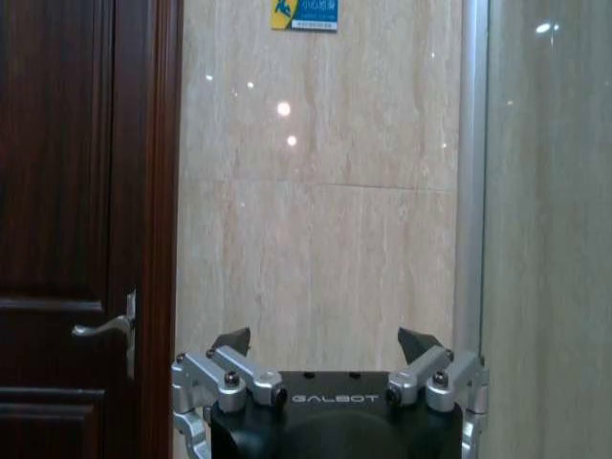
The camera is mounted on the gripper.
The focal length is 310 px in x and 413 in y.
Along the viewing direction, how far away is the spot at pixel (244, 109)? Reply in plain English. I'd estimate 54.8 centimeters.
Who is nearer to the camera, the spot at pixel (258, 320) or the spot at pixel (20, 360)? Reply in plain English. The spot at pixel (258, 320), it seems.
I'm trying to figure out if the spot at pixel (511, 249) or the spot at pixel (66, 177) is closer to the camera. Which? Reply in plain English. That's the spot at pixel (511, 249).
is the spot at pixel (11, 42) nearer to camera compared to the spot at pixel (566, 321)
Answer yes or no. No
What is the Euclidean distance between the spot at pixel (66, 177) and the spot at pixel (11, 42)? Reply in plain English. The distance is about 23.2 centimeters.
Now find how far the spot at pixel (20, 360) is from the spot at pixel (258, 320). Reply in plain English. About 52.9 centimeters.
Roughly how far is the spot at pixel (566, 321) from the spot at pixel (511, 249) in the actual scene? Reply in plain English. It comes to 15.9 centimeters.
